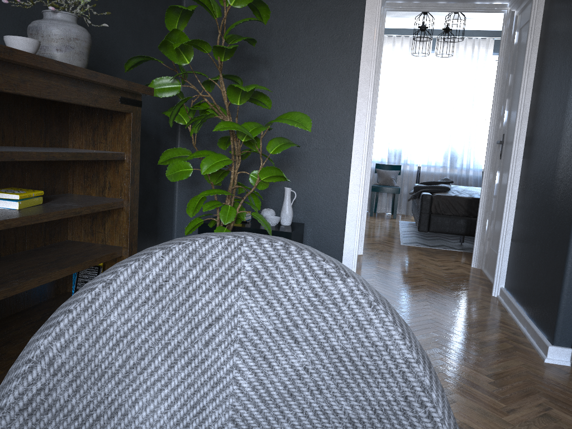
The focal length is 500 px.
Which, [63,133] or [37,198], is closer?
[37,198]

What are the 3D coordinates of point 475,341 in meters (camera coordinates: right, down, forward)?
(0.99, 0.62, 2.59)

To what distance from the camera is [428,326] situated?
2764 mm

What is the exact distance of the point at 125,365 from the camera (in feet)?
1.82

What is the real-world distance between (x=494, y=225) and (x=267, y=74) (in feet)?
7.30

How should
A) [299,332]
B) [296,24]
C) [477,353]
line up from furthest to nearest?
1. [296,24]
2. [477,353]
3. [299,332]

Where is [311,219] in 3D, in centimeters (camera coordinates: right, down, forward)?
(19, -2, 372)

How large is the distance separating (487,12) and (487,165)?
4.19 feet

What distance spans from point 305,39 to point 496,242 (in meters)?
2.18

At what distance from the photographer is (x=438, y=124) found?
7.75 m

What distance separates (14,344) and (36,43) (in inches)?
44.9

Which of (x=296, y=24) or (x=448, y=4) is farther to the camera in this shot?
(x=448, y=4)

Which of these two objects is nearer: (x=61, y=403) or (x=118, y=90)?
(x=61, y=403)

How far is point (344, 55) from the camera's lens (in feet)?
11.5

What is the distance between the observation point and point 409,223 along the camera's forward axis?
707 centimetres

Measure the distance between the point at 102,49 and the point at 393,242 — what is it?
11.9 ft

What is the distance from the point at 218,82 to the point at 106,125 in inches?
57.4

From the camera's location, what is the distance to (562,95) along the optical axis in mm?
2641

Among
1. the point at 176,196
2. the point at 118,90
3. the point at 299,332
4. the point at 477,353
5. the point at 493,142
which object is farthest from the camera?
the point at 493,142

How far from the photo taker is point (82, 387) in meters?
0.53

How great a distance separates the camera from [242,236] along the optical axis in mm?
610

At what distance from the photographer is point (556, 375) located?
88.2 inches

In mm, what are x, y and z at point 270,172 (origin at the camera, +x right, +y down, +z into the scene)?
(-79, -254, 2541)
